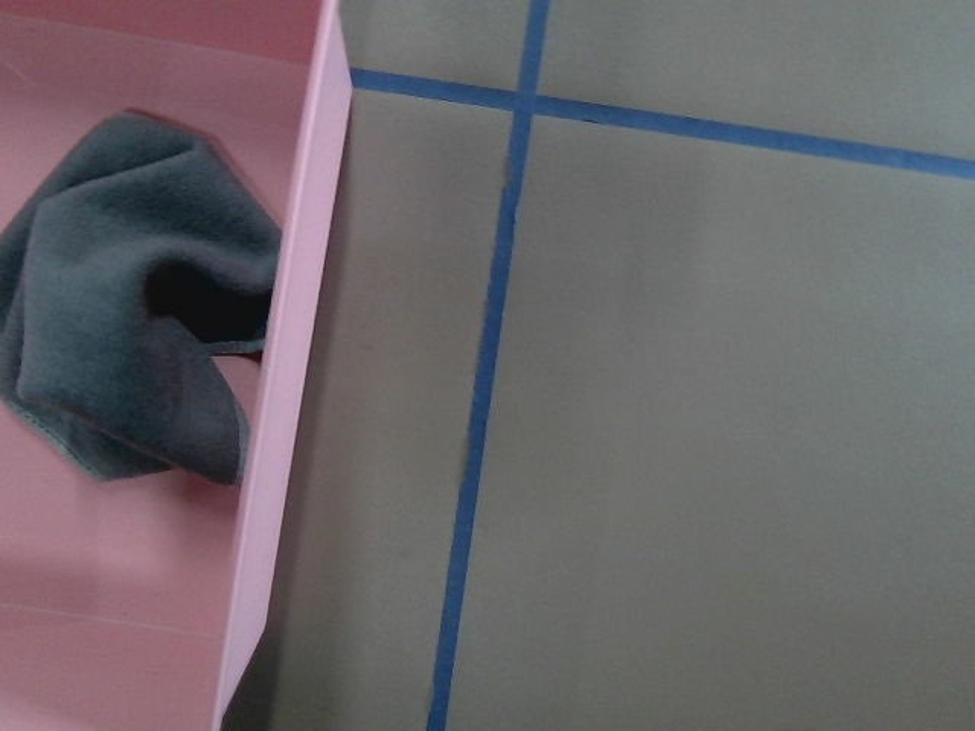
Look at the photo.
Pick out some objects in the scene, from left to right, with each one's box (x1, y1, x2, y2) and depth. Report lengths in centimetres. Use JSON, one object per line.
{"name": "pink plastic bin", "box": [0, 0, 350, 731], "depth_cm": 36.9}
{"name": "dark gray cloth", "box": [0, 113, 280, 484], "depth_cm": 31.4}

